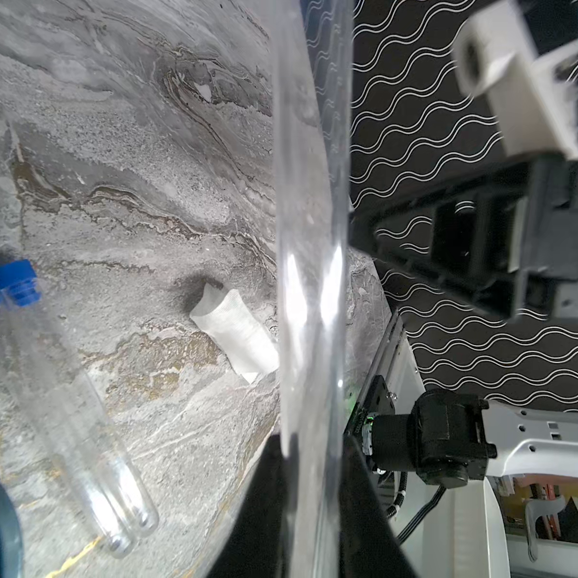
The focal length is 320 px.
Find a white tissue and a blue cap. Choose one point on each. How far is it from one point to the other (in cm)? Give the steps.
White tissue: pixel (221, 314), depth ≈ 24.9 cm
Blue cap: pixel (15, 275), depth ≈ 15.9 cm
Difference across the image ≈ 8.0 cm
Depth difference = 24.9 - 15.9 = 9.0 cm
Distance = √(difference across the image² + depth difference²) = √(8.0² + 9.0²) = 12.0 cm
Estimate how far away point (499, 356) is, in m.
0.62
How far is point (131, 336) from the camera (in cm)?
21.0
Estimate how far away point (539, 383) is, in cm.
60.6
